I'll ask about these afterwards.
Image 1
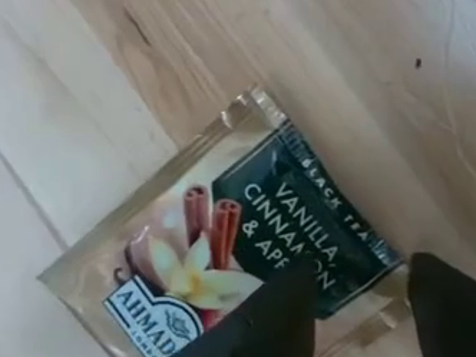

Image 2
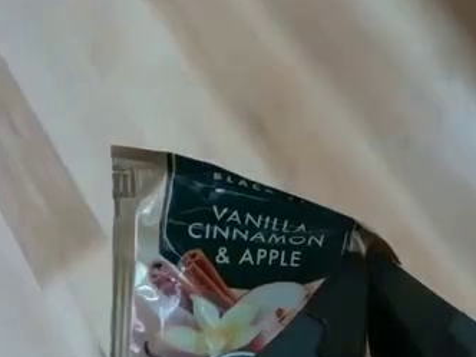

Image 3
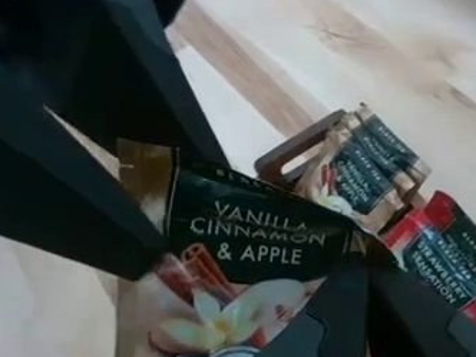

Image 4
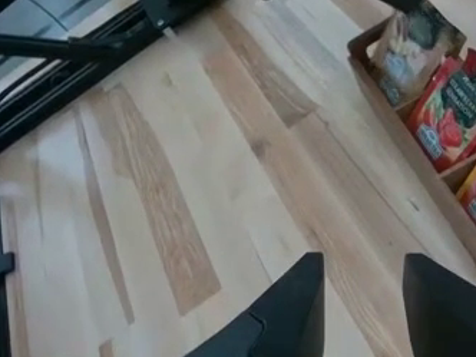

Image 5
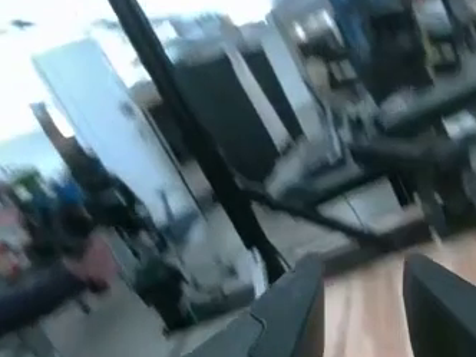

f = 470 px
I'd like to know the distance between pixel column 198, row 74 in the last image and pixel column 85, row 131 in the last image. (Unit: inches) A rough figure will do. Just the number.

44

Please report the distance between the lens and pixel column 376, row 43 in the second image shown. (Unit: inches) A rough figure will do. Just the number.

8

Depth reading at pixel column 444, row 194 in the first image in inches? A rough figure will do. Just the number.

4

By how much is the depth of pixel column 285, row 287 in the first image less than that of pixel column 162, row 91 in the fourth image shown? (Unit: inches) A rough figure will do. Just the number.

21

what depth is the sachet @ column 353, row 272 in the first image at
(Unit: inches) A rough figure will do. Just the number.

4

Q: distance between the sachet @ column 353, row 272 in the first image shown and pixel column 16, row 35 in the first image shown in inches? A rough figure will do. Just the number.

4

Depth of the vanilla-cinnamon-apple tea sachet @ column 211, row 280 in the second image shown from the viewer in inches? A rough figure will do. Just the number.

4

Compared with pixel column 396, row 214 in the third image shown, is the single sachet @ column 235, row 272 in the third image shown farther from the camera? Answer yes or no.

no

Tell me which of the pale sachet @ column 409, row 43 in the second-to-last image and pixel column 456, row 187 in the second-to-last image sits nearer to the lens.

pixel column 456, row 187 in the second-to-last image

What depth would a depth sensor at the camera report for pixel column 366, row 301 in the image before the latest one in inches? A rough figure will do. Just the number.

14

